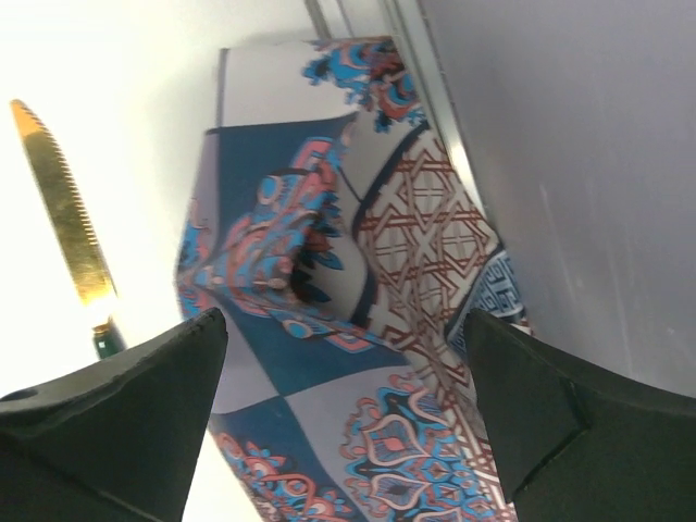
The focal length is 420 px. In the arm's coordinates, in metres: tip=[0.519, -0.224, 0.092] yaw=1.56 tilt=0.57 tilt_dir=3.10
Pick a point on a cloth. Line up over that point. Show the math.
Cloth: at (339, 244)
Going straight down, the gripper lands at: (345, 301)
Error right in the image ~ -0.002 m
Error up in the image ~ 0.019 m
Image right, in the arm's axes = (cos(yaw), sin(yaw)) = (cos(1.56), sin(1.56)) = (0.011, 1.000)
Image up, in the arm's axes = (-sin(yaw), cos(yaw)) = (-1.000, 0.011)
Move = error right * image right + error up * image up = -0.002 * (0.011, 1.000) + 0.019 * (-1.000, 0.011) = (-0.019, -0.002) m
Goal = tip + move = (0.519, -0.224) + (-0.019, -0.002) = (0.500, -0.226) m
Length of the move = sqrt((-0.019)**2 + (-0.002)**2) = 0.019 m
Already lined up (within 0.02 m)? 0.019 < 0.02, so yes
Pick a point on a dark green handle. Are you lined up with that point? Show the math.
Dark green handle: at (107, 337)
Going straight down, the gripper lands at: (345, 301)
Error right in the image ~ -0.128 m
Error up in the image ~ -0.046 m
Image right, in the arm's axes = (cos(yaw), sin(yaw)) = (cos(1.56), sin(1.56)) = (0.011, 1.000)
Image up, in the arm's axes = (-sin(yaw), cos(yaw)) = (-1.000, 0.011)
Move = error right * image right + error up * image up = -0.128 * (0.011, 1.000) + (-0.046) * (-1.000, 0.011) = (0.045, -0.129) m
Goal = tip + move = (0.519, -0.224) + (0.045, -0.129) = (0.564, -0.353) m
Length of the move = sqrt(0.045**2 + (-0.129)**2) = 0.137 m
Lined up (within 0.02 m)? 0.137 >= 0.02, so no
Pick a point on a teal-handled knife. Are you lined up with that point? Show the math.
Teal-handled knife: at (63, 203)
Going straight down, the gripper lands at: (345, 301)
Error right in the image ~ -0.135 m
Error up in the image ~ 0.028 m
Image right, in the arm's axes = (cos(yaw), sin(yaw)) = (cos(1.56), sin(1.56)) = (0.011, 1.000)
Image up, in the arm's axes = (-sin(yaw), cos(yaw)) = (-1.000, 0.011)
Move = error right * image right + error up * image up = -0.135 * (0.011, 1.000) + 0.028 * (-1.000, 0.011) = (-0.029, -0.135) m
Goal = tip + move = (0.519, -0.224) + (-0.029, -0.135) = (0.490, -0.359) m
Length of the move = sqrt((-0.029)**2 + (-0.135)**2) = 0.138 m
Lined up (within 0.02 m)? 0.138 >= 0.02, so no
